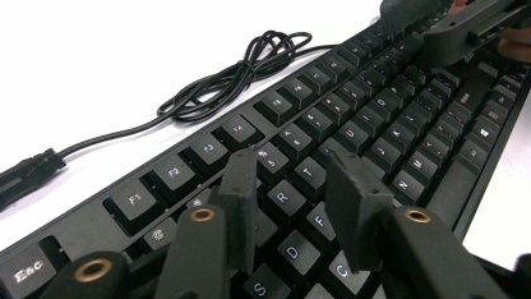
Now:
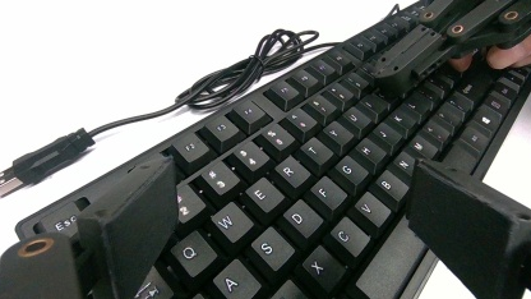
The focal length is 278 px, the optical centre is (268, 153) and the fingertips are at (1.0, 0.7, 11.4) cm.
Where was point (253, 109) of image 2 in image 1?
[243, 125]
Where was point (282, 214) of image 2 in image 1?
[276, 247]
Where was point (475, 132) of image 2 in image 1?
[474, 146]
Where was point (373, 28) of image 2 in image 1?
[367, 31]
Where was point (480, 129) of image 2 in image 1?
[479, 143]
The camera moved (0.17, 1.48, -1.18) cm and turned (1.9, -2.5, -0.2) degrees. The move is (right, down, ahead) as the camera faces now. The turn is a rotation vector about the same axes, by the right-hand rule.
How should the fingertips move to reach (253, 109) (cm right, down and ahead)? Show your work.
Same point in image 1: (243, 125)
Lens distortion: small
Corrected for the turn = (243, 125) rotated by (-1.9, 2.5, 0.2) degrees = (255, 134)
Parallax in y = 134 − 109 = 25 px
Pixels from centre = 134 − 153 = -19 px
Depth = (focal length × move down − pixels from centre × move ahead) / parallax = (278 × 1.48 − (-19) × (-1.18)) / 25 = (411.44 − 22.42) / 25 = 389.02 / 25 = 15.6 cm
Right of the camera = (x − centre x) × depth / focal length = (253 − 268) × 15.6 / 278 = -0.8 cm
Down from the camera = (y − centre y) × depth / focal length = (109 − 153) × 15.6 / 278 = -2.5 cm
From the fingertips = (right, down, depth) − fingertips = (-0.8, -2.5, 15.6) − (1.0, 0.7, 11.4) = (-1.8, -3.2, 4.2) cm
Would the fingertips close on that exact spot? no
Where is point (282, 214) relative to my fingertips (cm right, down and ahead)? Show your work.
Same point in image 1: (276, 247)
Lens distortion: small
Corrected for the turn = (276, 247) rotated by (-1.9, 2.5, 0.2) degrees = (288, 258)
Parallax in y = 258 − 214 = 44 px
Pixels from centre = 258 − 153 = 105 px
Depth = (focal length × move down − pixels from centre × move ahead) / parallax = (278 × 1.48 − 105 × (-1.18)) / 44 = (411.44 − (-123.9)) / 44 = 535.34 / 44 = 12.2 cm
Right of the camera = (x − centre x) × depth / focal length = (282 − 268) × 12.2 / 278 = 0.6 cm
Down from the camera = (y − centre y) × depth / focal length = (214 − 153) × 12.2 / 278 = 2.7 cm
From the fingertips = (right, down, depth) − fingertips = (0.6, 2.7, 12.2) − (1.0, 0.7, 11.4) = (-0.4, 2.0, 0.8) cm
Would the fingertips close on that exact spot? no
